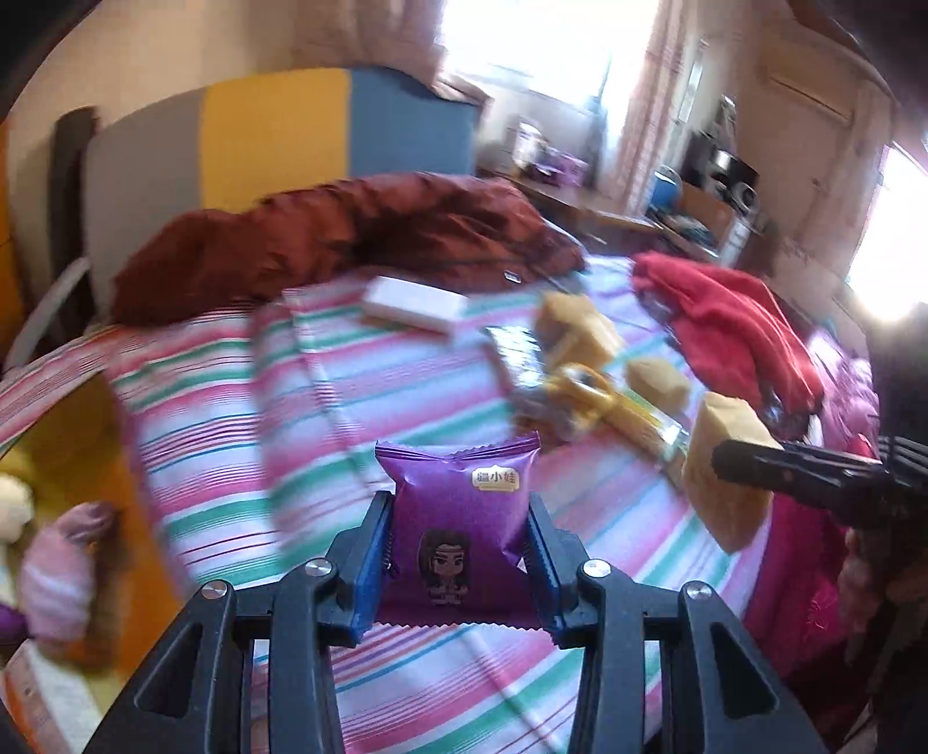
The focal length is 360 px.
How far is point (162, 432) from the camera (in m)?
0.208
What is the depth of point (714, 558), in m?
0.211
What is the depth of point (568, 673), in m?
0.150
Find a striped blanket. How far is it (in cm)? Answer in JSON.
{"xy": [256, 414], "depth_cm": 25.1}
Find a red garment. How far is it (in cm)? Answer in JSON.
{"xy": [732, 331], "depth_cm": 37.1}
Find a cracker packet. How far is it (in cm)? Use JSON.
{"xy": [459, 525], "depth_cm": 9.9}
